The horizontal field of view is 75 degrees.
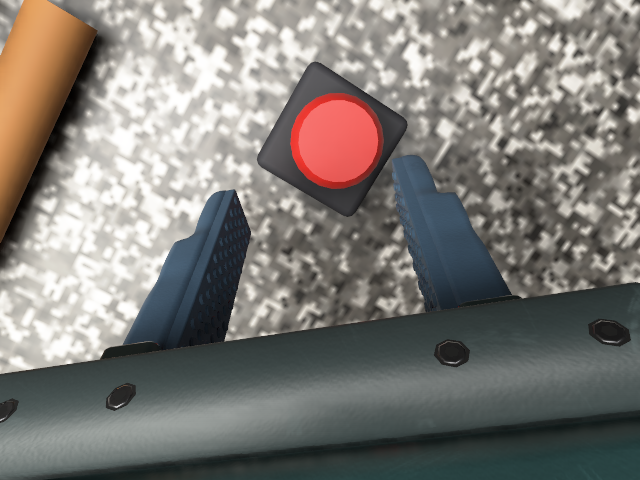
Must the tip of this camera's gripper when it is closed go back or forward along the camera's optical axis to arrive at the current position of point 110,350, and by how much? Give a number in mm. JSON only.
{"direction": "back", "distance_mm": 64}

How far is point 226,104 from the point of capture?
0.180 metres

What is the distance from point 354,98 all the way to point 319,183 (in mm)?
34

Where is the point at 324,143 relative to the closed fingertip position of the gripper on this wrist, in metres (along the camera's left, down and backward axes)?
(-0.003, -0.021, -0.004)

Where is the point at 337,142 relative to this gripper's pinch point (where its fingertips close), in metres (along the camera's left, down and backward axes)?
(-0.007, -0.021, -0.004)

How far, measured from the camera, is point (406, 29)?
0.178 metres

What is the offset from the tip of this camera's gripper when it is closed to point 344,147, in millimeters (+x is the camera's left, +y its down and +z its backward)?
(-10, -19, -5)

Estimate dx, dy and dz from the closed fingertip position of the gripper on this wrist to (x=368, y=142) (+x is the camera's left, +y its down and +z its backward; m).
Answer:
(-0.019, -0.021, -0.005)

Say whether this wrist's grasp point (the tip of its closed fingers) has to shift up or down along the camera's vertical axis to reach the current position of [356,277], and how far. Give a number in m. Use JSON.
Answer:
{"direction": "down", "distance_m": 0.034}

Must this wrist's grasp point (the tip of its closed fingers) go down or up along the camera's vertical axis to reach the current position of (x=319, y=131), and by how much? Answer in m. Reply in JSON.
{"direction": "up", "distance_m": 0.025}

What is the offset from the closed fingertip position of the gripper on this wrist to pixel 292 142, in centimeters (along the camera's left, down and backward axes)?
(0.9, -2.2, -0.6)

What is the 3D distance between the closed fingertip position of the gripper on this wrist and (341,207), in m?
0.033

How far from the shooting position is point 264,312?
20.2 centimetres

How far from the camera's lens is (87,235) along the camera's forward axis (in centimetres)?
18.9

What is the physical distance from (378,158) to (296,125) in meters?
0.034

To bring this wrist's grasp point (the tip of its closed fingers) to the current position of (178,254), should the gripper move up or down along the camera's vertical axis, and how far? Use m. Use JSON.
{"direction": "down", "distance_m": 0.020}

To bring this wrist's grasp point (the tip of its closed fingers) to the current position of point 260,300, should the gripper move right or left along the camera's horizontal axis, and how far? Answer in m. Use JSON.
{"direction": "left", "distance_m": 0.028}

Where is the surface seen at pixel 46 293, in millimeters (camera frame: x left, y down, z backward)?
(127, 25, -194)

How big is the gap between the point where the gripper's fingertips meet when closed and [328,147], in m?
0.020
